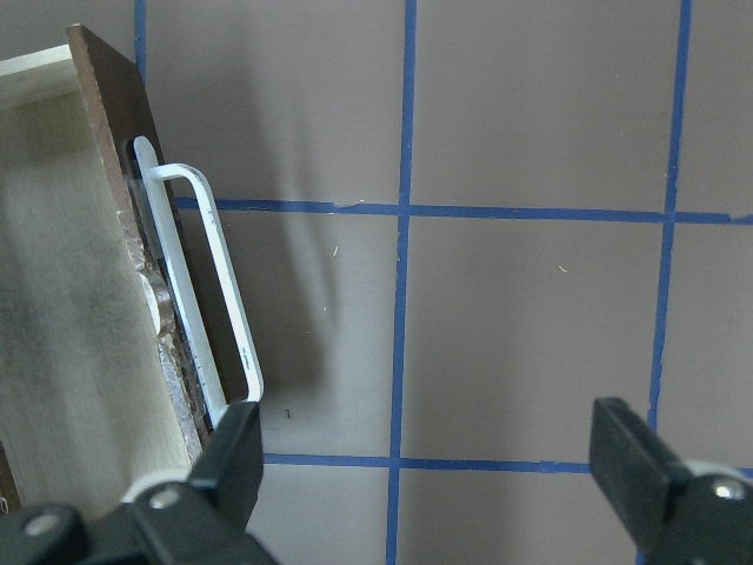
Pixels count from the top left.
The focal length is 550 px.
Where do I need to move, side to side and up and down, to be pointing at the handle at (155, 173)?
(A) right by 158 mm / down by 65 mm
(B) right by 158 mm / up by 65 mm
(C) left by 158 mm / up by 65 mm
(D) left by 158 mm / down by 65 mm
(C)
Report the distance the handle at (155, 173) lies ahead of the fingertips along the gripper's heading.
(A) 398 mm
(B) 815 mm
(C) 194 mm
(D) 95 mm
(C)
